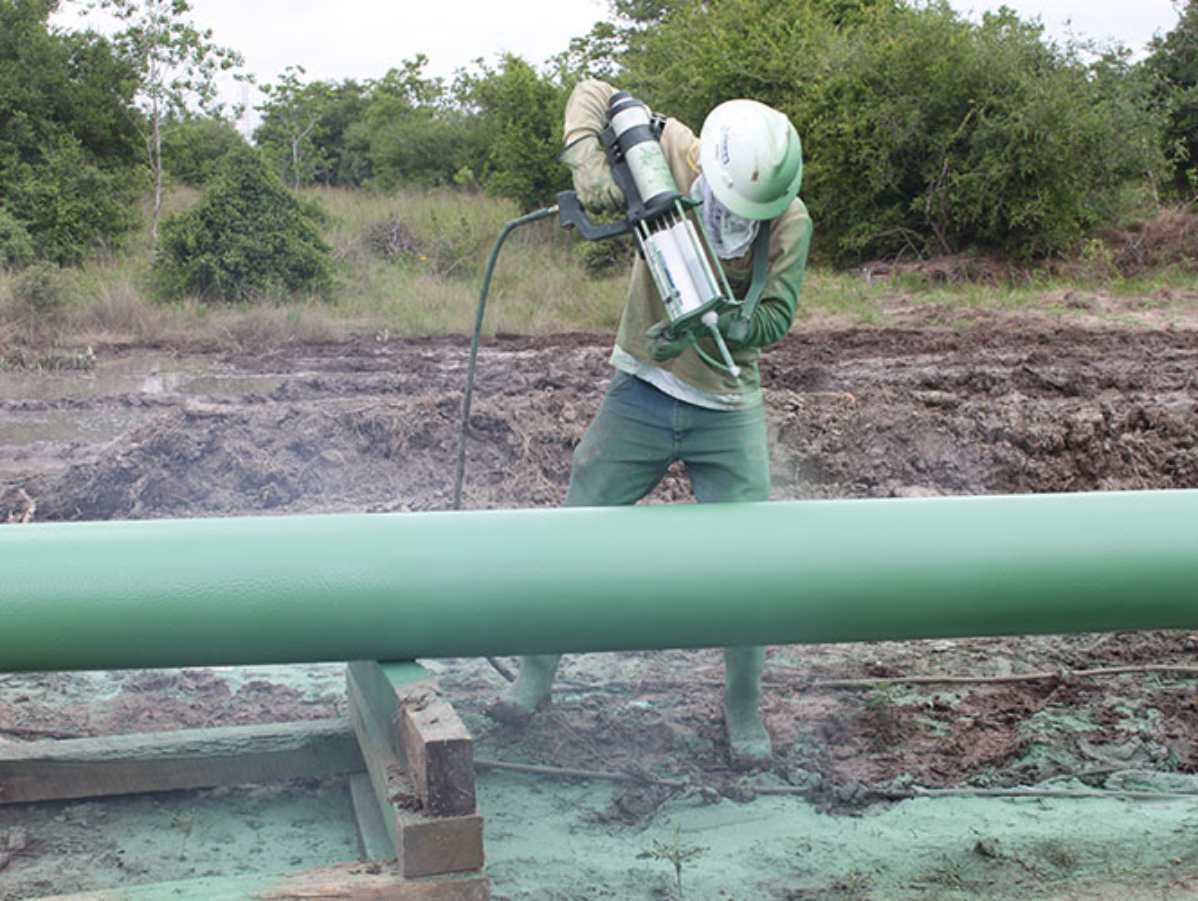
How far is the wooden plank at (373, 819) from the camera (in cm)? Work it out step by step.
Edges: (359, 773), (381, 864)
Actual size ≈ 21.7 cm
Size in the image = sqrt((381 - 359)^2 + (864 - 773)^2) = 94 px
Focal length ≈ 1130 px
Distance = focal length * actual size / size in the image = 1130 * 21.7 / 94 = 260.9 cm
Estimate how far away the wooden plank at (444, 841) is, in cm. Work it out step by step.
Edges: (395, 845), (484, 845)
Actual size ≈ 17.0 cm
Size in the image = 484 - 395 = 89 px
Distance = focal length * actual size / size in the image = 1130 * 17.0 / 89 = 215.8 cm
